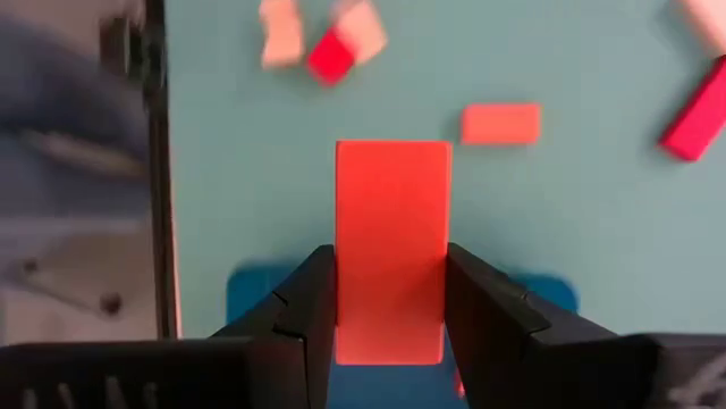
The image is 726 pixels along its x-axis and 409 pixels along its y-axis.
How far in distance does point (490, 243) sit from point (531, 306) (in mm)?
268

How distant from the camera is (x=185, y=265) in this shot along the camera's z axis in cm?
35.1

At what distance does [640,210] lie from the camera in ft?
1.023

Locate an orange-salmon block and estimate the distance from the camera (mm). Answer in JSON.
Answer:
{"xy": [393, 216], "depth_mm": 102}

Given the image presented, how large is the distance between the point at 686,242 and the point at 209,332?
1.412ft

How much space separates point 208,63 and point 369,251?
1.041 ft

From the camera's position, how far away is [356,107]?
333 mm

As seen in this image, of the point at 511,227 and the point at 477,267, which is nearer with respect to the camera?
the point at 477,267

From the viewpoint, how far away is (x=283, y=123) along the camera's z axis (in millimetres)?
340

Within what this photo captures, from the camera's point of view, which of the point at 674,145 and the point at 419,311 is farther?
the point at 674,145

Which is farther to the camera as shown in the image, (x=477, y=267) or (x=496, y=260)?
(x=496, y=260)

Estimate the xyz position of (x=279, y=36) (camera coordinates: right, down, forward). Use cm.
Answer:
(-7.0, -14.1, 31.7)

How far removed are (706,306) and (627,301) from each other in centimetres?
6.2

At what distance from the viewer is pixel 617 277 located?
31.4 centimetres

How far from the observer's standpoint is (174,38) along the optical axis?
0.348 m

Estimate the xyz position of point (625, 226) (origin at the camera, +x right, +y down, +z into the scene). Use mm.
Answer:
(226, 21, 313)

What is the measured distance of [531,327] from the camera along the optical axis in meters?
0.062

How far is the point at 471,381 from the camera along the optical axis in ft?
0.271
